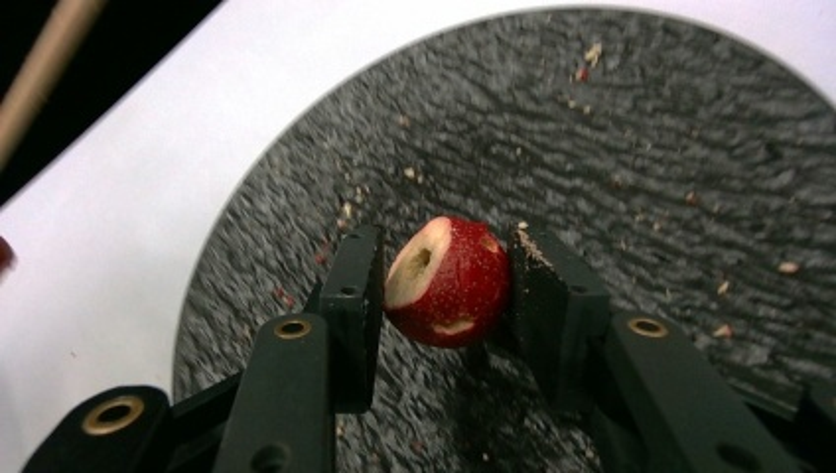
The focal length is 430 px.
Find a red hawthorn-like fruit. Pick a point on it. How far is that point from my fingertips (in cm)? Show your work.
Where the fingertips would meet: pixel (451, 261), depth ≈ 11.2 cm
Red hawthorn-like fruit: pixel (448, 282), depth ≈ 9.0 cm
Forward = object depth − fingertip depth = 9.0 − 11.2 = -2.2 cm
Right of the fingertips ≈ -0.2 cm
Down from the fingertips ≈ 0.3 cm
Total distance = √(forward² + right² + down²) = √((-2.2)² + (-0.2)² + 0.3²) = 2.2 cm
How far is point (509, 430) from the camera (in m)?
0.106
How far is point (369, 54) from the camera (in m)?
0.258
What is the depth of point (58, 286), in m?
0.270
